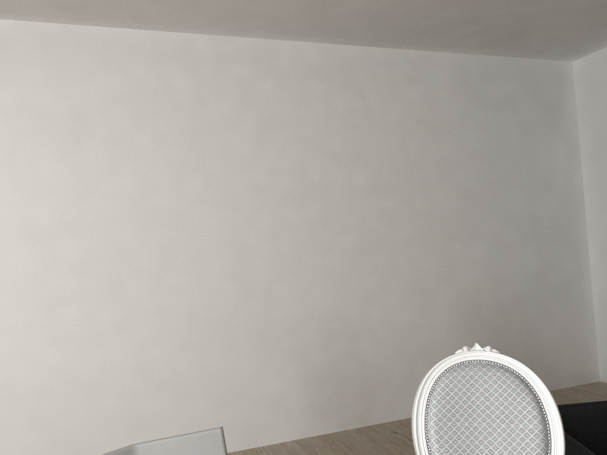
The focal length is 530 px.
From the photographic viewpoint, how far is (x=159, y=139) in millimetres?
2905

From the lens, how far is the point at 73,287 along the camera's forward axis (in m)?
2.72

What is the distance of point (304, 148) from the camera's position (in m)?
3.19

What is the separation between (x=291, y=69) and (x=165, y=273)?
56.0 inches

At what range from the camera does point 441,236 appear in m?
3.47

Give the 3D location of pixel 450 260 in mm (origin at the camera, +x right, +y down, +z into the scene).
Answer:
(971, 218, 3479)

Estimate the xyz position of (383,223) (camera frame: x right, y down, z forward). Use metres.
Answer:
(0.51, -0.02, 3.33)

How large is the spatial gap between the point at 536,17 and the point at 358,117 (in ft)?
3.84

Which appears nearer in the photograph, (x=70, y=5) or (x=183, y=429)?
(x=70, y=5)

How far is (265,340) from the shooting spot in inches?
119

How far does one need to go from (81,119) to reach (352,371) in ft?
6.92

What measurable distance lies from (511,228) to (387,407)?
150 cm

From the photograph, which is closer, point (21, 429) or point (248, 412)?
point (21, 429)

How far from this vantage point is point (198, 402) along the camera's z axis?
114 inches

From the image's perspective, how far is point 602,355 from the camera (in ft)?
12.5

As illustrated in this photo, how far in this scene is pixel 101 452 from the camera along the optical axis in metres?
2.72

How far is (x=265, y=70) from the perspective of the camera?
3131mm

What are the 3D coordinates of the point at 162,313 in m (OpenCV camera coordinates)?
(-0.76, 0.47, 2.85)

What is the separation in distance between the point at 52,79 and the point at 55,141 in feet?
1.09

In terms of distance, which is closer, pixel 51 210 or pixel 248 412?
pixel 51 210

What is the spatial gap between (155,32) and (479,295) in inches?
103

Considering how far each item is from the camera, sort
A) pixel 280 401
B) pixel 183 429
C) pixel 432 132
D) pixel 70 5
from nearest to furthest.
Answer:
pixel 70 5
pixel 183 429
pixel 280 401
pixel 432 132

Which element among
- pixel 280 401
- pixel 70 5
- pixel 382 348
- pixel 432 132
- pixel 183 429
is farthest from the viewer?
pixel 432 132
